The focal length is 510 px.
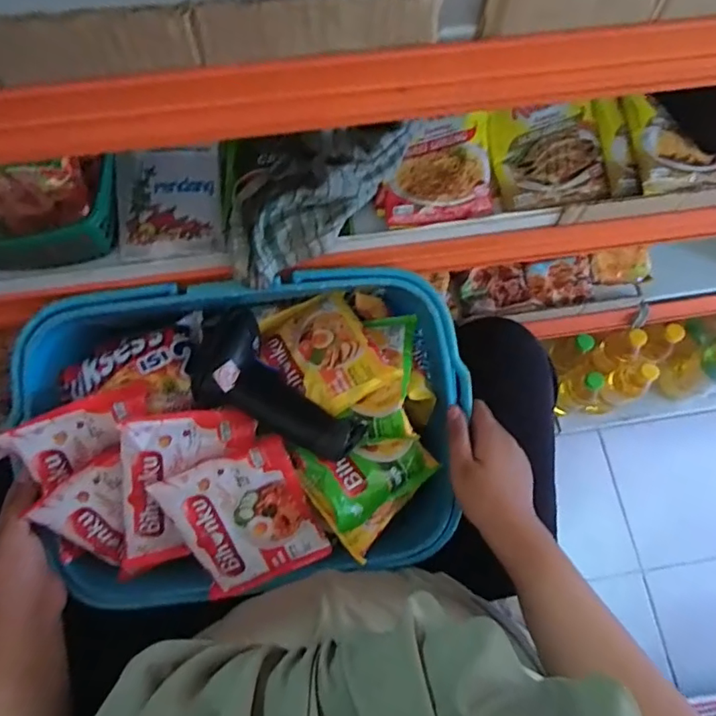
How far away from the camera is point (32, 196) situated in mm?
407

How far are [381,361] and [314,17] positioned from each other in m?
0.269

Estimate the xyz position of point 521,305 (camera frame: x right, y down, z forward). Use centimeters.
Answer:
(22.2, -7.2, 70.0)

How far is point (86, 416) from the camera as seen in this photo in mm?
425

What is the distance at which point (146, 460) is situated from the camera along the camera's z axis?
41.5 centimetres

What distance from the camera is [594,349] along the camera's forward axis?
0.989 meters

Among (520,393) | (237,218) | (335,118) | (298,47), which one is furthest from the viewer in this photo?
(520,393)

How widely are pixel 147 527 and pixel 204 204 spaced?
0.934ft

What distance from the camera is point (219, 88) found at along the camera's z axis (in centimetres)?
26.9

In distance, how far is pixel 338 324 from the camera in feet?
1.610

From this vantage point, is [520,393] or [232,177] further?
[520,393]

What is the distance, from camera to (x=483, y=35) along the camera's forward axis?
0.894 feet

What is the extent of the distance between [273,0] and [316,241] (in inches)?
7.99

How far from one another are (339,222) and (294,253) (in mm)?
47

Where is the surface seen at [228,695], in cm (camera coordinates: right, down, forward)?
(-7.0, 18.4, 28.0)

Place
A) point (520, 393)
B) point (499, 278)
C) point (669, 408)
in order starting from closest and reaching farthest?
point (520, 393) → point (499, 278) → point (669, 408)

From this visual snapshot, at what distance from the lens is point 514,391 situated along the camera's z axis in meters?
0.612

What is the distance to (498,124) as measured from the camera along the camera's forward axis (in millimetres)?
469

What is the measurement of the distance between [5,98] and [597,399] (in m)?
0.968

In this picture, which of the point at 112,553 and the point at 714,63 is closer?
the point at 714,63

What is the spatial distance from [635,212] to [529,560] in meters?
0.318

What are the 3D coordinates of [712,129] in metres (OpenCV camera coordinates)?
(0.326, -0.210, 0.472)
